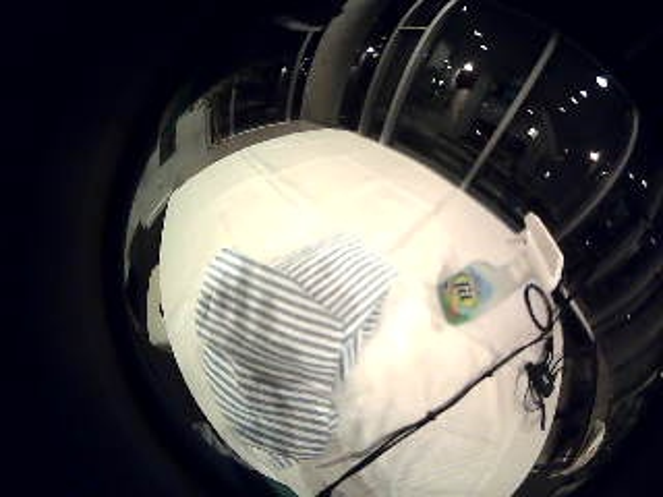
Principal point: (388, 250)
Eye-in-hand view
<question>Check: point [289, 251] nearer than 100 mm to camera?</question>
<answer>No.</answer>
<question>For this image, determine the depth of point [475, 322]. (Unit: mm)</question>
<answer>272 mm.</answer>
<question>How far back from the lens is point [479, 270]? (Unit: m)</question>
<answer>0.194 m.</answer>
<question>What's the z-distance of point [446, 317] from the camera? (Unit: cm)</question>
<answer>25.4 cm.</answer>
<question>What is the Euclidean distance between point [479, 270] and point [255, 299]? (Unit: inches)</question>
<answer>10.3 in.</answer>
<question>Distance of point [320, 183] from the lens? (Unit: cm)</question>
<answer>38.6 cm.</answer>
